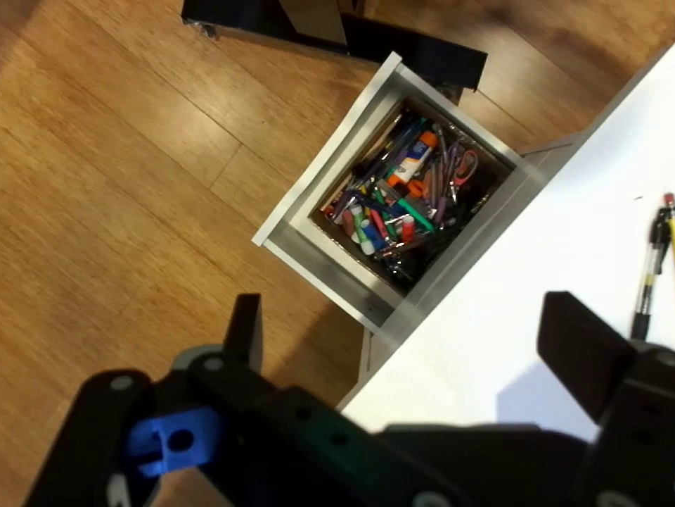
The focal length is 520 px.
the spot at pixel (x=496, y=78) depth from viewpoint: 117.1 cm.
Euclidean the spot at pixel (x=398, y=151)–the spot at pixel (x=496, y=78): 51.3 cm.
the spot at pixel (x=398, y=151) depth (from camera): 79.2 cm.
